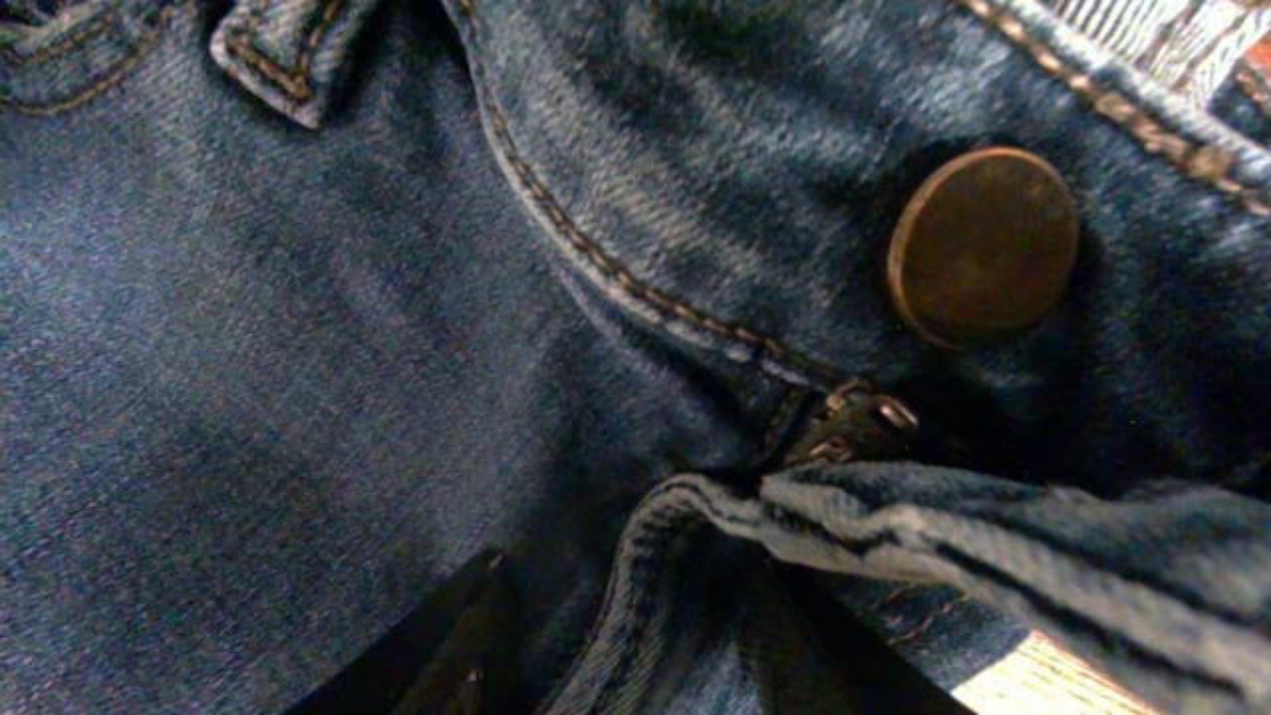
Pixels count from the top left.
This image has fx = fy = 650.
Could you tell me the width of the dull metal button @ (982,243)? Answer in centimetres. 2.4 centimetres
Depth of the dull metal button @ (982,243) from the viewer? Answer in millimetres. 81 millimetres
